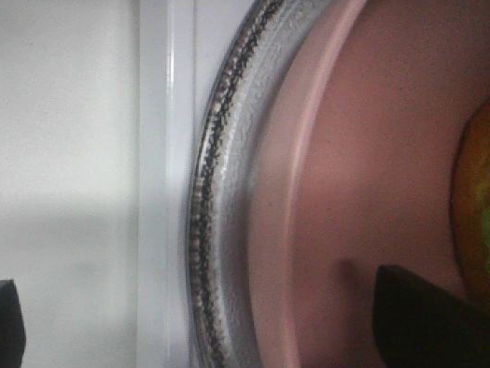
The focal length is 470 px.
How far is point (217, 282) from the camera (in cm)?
12.8
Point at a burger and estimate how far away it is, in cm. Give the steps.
Position in the image: (476, 201)
Edges: (470, 120), (470, 297)
Span in pixels = 297 - 120 = 177 px
Physical span: about 5.7 cm
Distance from the camera = focal length * physical span / span in pixels = 470 * 5.7 / 177 = 15.1 cm
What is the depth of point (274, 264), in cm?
10.3
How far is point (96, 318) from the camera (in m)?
0.172
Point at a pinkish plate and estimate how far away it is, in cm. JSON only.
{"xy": [341, 163], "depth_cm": 14.3}
